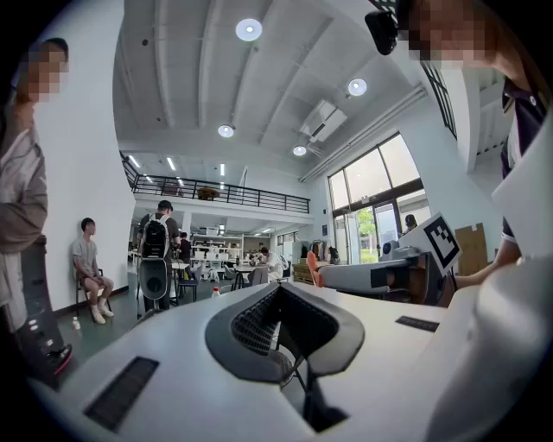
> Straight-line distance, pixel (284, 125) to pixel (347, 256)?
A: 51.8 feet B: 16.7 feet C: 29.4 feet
B
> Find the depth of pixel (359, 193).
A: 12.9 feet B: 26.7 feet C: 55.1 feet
A
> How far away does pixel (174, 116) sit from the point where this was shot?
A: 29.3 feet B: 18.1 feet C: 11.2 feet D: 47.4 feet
C
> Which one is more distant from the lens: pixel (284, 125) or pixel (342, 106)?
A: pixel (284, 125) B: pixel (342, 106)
A
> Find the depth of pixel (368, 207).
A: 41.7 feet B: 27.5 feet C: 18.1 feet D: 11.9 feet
D
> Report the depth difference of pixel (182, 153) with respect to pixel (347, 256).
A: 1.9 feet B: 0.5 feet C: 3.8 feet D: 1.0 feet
A
